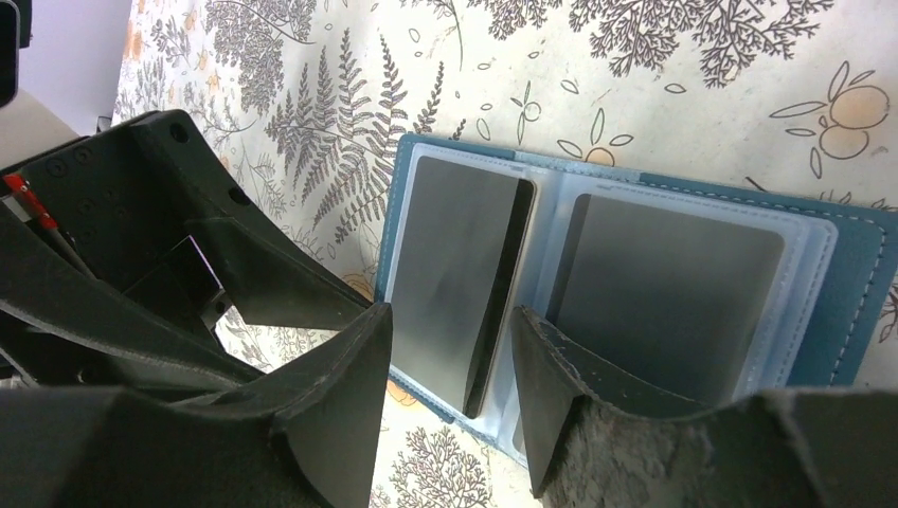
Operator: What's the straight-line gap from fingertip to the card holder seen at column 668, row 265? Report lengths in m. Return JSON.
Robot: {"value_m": 0.07}
